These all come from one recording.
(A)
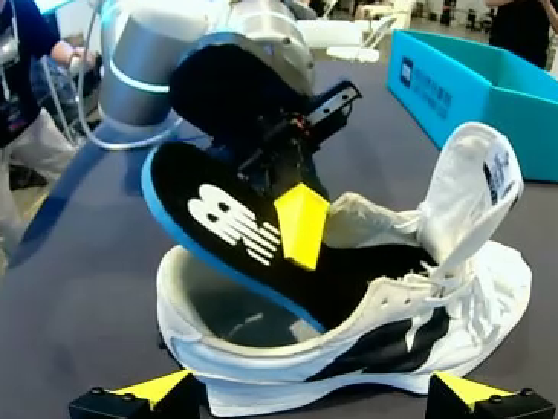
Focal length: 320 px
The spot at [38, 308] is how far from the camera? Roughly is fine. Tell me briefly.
Its depth is about 28cm.
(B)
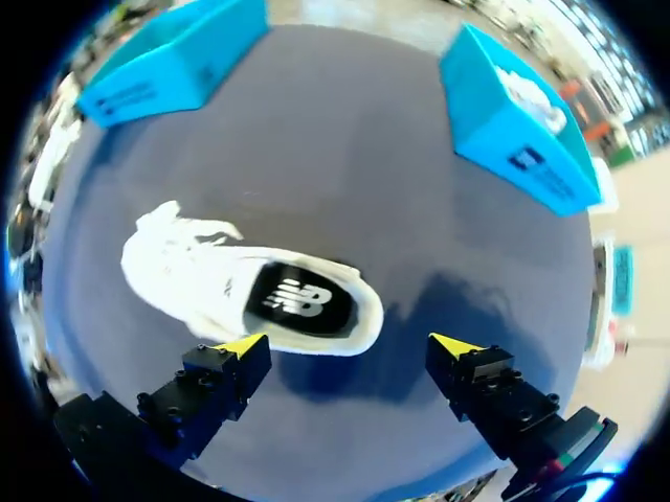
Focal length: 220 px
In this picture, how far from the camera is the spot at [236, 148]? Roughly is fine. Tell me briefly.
24cm, roughly.
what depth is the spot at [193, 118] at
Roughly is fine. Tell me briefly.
Maybe 23cm.
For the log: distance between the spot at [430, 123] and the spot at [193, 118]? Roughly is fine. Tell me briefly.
It's about 38cm.
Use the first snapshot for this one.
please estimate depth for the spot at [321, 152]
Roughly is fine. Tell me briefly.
Maybe 45cm.
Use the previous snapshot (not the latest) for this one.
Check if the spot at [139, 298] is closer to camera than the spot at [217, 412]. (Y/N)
N
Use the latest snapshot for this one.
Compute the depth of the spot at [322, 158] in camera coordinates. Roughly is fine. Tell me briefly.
It's roughly 25cm from the lens.
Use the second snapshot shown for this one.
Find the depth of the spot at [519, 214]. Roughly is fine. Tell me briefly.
Somewhere near 31cm.
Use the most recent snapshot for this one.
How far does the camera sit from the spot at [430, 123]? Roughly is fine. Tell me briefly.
The depth is 29cm.
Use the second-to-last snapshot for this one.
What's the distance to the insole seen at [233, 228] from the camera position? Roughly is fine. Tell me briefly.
Maybe 14cm.
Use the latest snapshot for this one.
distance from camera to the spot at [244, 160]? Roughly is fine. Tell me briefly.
It's 24cm away.
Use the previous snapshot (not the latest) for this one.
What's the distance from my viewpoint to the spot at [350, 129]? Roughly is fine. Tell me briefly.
50cm.
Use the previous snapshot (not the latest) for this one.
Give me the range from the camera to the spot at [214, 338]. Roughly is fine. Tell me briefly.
Its depth is about 15cm.
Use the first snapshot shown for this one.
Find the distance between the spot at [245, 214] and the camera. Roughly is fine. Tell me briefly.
Depth: 15cm.
